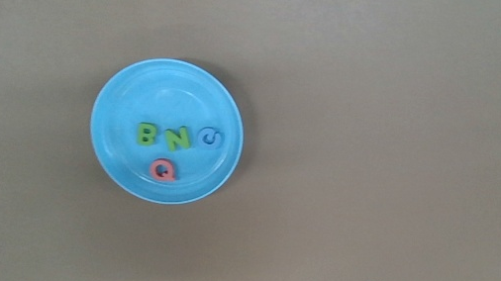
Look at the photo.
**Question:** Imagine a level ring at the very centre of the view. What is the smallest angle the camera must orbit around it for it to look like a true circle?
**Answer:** 15°

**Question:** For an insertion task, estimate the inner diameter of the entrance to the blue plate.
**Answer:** 7in

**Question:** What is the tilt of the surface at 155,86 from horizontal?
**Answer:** 5°

